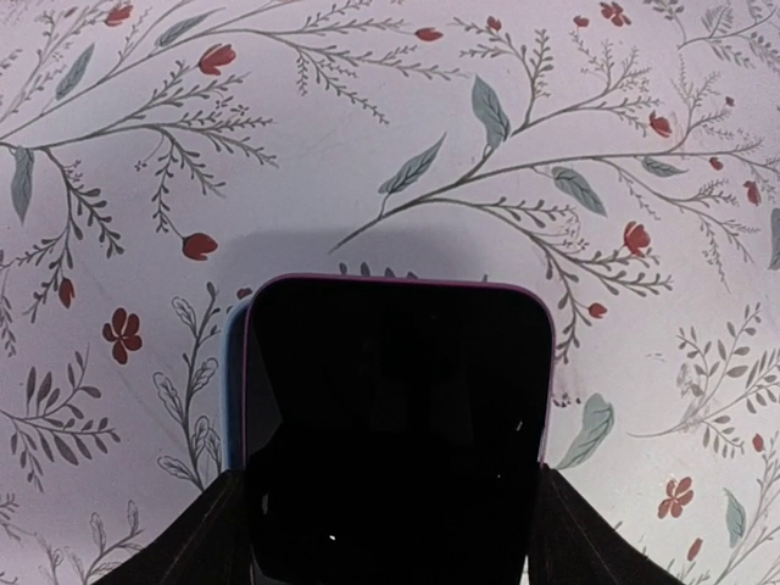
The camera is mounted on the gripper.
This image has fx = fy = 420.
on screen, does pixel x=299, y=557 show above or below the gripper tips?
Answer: Below.
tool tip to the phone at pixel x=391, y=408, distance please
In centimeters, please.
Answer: 2 centimeters.
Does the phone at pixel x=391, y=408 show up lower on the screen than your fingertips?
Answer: No.
